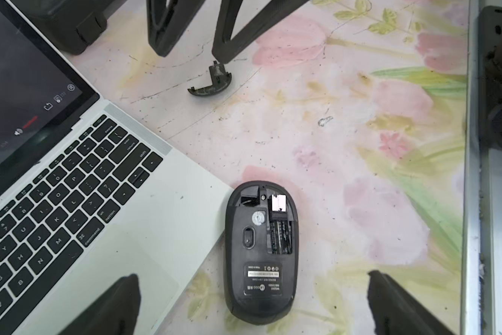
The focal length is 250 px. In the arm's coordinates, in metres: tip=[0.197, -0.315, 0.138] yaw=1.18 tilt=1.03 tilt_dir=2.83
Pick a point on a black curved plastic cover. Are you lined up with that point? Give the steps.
Black curved plastic cover: pixel (212, 82)
Going straight down, the gripper lands at: (273, 301)
Gap right in the image ≈ -0.065 m
Gap up in the image ≈ 0.221 m
Image right, in the arm's axes = (cos(yaw), sin(yaw)) = (cos(1.18), sin(1.18)) = (0.381, 0.925)
Image up, in the arm's axes = (-sin(yaw), cos(yaw)) = (-0.925, 0.381)
Move = gap right × image right + gap up × image up = -0.065 × (0.381, 0.925) + 0.221 × (-0.925, 0.381) = (-0.229, 0.024) m
New position = tip + move = (0.197, -0.315) + (-0.229, 0.024) = (-0.032, -0.291) m
Length of the move = √((-0.229)² + 0.024²) = 0.230 m
Lined up (within 0.02 m)? 0.230 ≥ 0.02, so no
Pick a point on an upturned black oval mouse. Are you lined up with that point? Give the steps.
Upturned black oval mouse: pixel (261, 255)
Going straight down, the gripper lands at: (273, 301)
Gap right in the image ≈ -0.007 m
Gap up in the image ≈ 0.028 m
Image right, in the arm's axes = (cos(yaw), sin(yaw)) = (cos(1.18), sin(1.18)) = (0.381, 0.925)
Image up, in the arm's axes = (-sin(yaw), cos(yaw)) = (-0.925, 0.381)
Move = gap right × image right + gap up × image up = -0.007 × (0.381, 0.925) + 0.028 × (-0.925, 0.381) = (-0.029, 0.004) m
New position = tip + move = (0.197, -0.315) + (-0.029, 0.004) = (0.168, -0.311) m
Length of the move = √((-0.029)² + 0.004²) = 0.029 m
Lined up (within 0.02 m)? 0.029 ≥ 0.02, so no
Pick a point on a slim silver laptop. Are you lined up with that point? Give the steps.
Slim silver laptop: pixel (147, 207)
Going straight down, the gripper lands at: (273, 301)
Gap right in the image ≈ -0.113 m
Gap up in the image ≈ 0.072 m
Image right, in the arm's axes = (cos(yaw), sin(yaw)) = (cos(1.18), sin(1.18)) = (0.381, 0.925)
Image up, in the arm's axes = (-sin(yaw), cos(yaw)) = (-0.925, 0.381)
Move = gap right × image right + gap up × image up = -0.113 × (0.381, 0.925) + 0.072 × (-0.925, 0.381) = (-0.110, -0.077) m
New position = tip + move = (0.197, -0.315) + (-0.110, -0.077) = (0.087, -0.392) m
Length of the move = √((-0.110)² + (-0.077)²) = 0.134 m
Lined up (within 0.02 m)? 0.134 ≥ 0.02, so no
